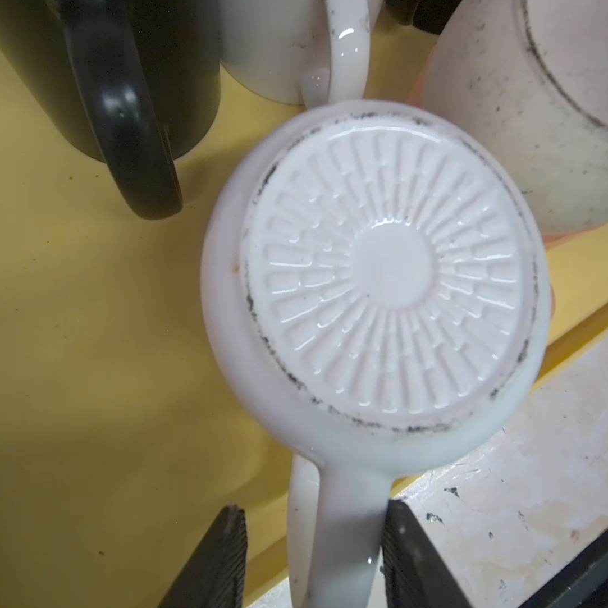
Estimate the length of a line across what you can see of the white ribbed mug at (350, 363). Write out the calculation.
Physical size: about 7.9 cm
Edges: (239, 399), (549, 301)
Size in pixels = sqrt((549 - 239)^2 + (399 - 301)^2) = 325 px
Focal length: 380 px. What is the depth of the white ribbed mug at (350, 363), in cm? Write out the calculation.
Depth = focal length * physical size / size in pixels = 380 * 7.9 / 325 = 9.2 cm
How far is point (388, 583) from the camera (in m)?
0.09
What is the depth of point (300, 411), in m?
0.08
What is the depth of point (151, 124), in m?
0.10
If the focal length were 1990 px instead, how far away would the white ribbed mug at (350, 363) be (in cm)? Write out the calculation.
Depth = focal length * physical size / size in pixels = 1990 * 7.9 / 325 = 48.4 cm
